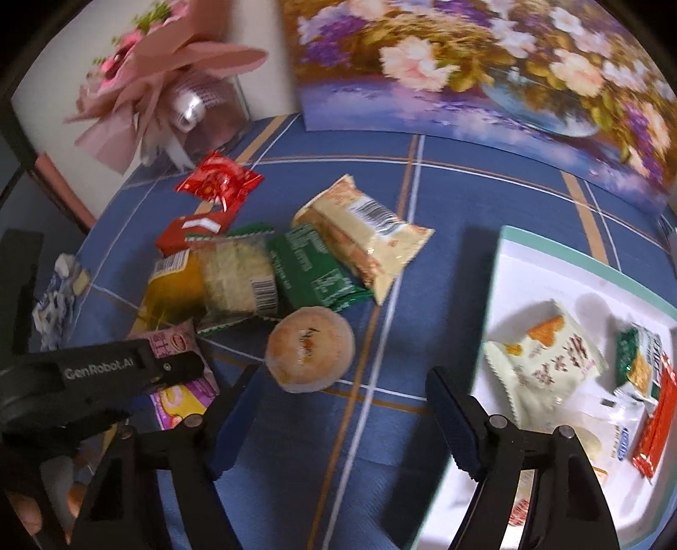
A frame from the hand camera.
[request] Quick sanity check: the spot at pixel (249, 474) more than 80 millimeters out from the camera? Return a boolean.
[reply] True
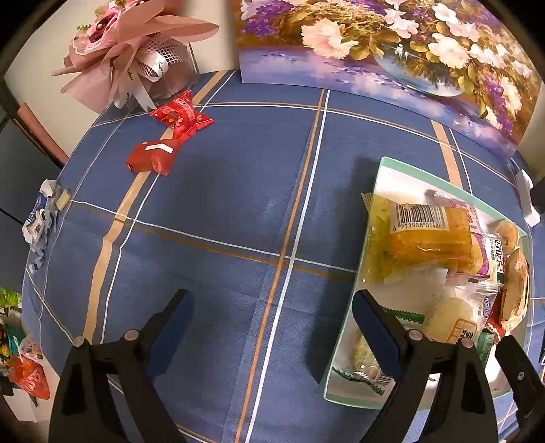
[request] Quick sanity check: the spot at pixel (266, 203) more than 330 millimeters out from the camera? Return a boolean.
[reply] False
